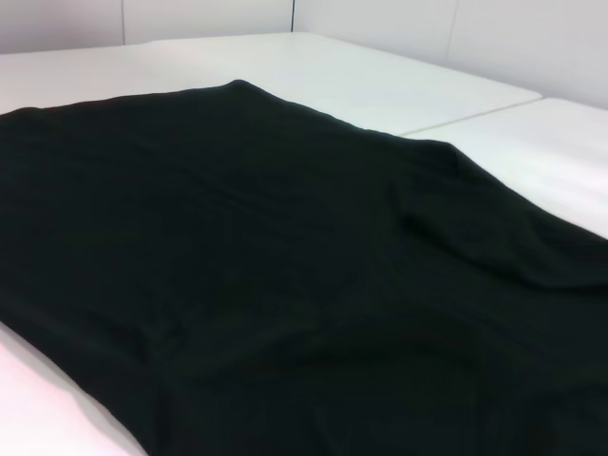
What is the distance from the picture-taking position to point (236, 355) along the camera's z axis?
328 millimetres

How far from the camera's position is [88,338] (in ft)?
1.091

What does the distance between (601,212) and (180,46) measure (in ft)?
2.506

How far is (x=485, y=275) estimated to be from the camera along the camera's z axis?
0.435 m

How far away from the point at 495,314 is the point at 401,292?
0.207 feet

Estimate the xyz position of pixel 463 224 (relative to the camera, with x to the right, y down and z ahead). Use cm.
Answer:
(14.1, -0.6, 49.5)

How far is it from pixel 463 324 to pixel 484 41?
2.679 ft

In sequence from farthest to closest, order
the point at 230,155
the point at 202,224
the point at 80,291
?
the point at 230,155 → the point at 202,224 → the point at 80,291

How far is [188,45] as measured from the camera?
1.056 m

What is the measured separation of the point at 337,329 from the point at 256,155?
0.292 meters

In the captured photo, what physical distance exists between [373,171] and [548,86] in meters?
0.563

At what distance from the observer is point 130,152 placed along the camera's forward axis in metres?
0.581

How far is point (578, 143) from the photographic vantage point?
749 mm

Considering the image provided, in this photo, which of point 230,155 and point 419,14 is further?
point 419,14

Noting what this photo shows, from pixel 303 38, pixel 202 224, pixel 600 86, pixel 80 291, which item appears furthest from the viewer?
pixel 303 38

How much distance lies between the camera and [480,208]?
521mm

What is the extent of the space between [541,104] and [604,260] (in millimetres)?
526

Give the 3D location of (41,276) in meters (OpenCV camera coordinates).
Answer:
(-0.168, 0.030, 0.383)

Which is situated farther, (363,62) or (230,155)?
(363,62)

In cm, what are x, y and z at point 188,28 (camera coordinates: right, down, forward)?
(-21.0, -39.1, 112.3)

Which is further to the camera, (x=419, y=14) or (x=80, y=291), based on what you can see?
(x=419, y=14)

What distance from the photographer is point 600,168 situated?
0.673 meters

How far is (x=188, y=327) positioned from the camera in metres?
0.348
